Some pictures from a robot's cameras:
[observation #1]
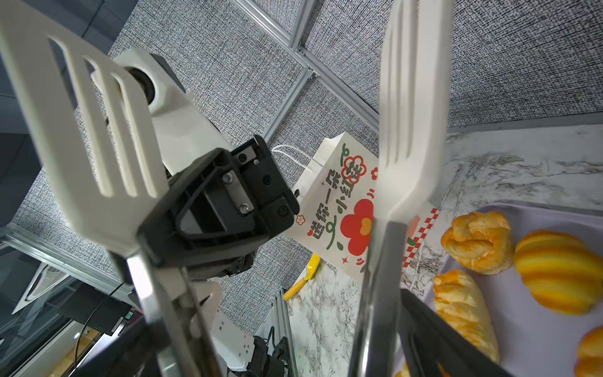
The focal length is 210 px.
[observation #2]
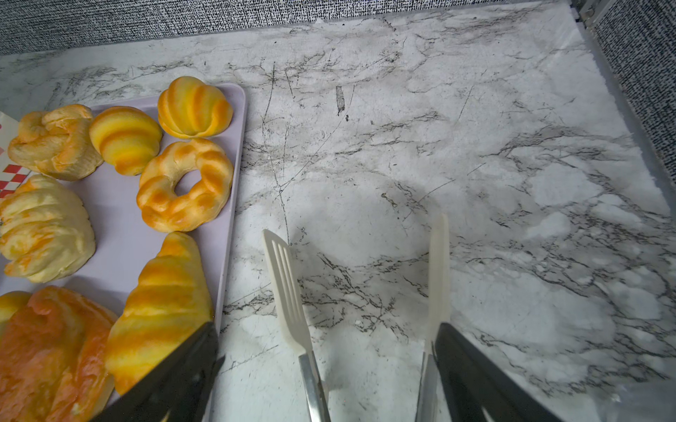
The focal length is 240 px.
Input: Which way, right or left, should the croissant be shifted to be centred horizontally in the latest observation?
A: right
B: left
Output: A
